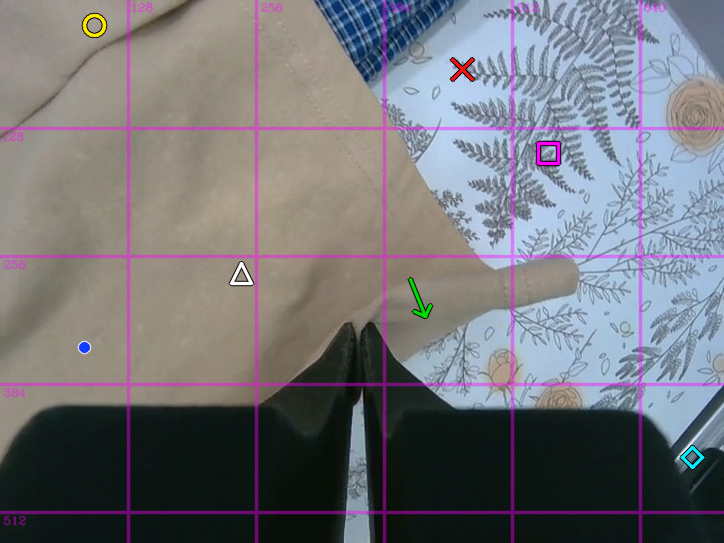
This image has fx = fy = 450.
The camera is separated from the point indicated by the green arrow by 18.0 cm.
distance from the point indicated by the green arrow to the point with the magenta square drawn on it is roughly 11.2 cm
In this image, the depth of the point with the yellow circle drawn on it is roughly 15.3 cm.
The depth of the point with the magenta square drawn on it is 22.3 cm.
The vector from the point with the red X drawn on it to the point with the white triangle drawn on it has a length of 14.1 cm.
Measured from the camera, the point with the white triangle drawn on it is 18.4 cm away.
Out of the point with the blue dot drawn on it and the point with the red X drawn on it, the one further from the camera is the point with the red X drawn on it.
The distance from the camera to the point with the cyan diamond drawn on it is 24.9 cm.
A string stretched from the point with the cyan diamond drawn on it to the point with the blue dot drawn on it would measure 31.7 cm.
